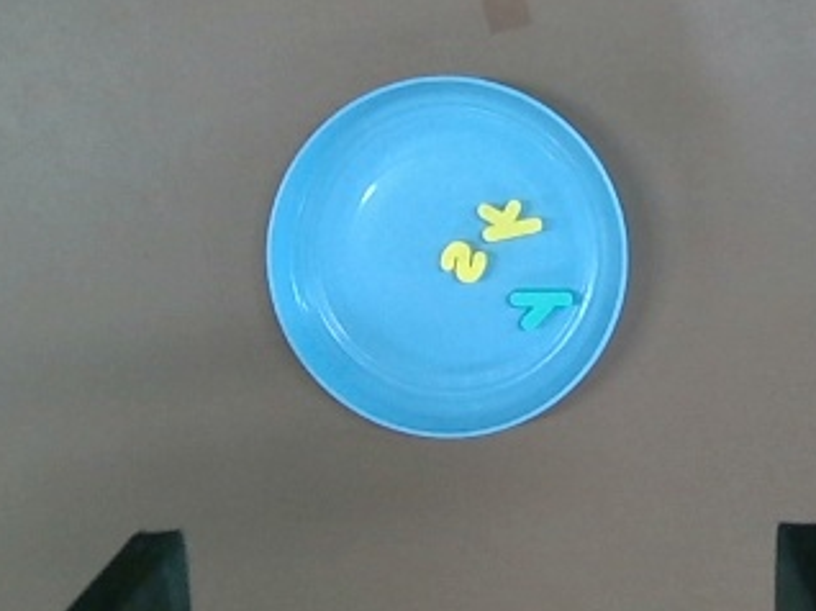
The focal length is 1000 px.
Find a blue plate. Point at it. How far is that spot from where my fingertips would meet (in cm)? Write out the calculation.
Where the fingertips would meet: at (487, 546), depth ≈ 16.4 cm
Blue plate: at (434, 340), depth ≈ 56.2 cm
Forward = object depth - fingertip depth = 56.2 - 16.4 = 39.8 cm
Right of the fingertips ≈ -5.4 cm
Down from the fingertips ≈ 3.4 cm
Straight-line distance = √(forward² + right² + down²) = √(39.8² + (-5.4)² + 3.4²) = 40.3 cm
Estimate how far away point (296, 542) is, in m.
0.577
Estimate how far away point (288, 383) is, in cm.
57.4
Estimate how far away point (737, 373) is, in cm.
56.0
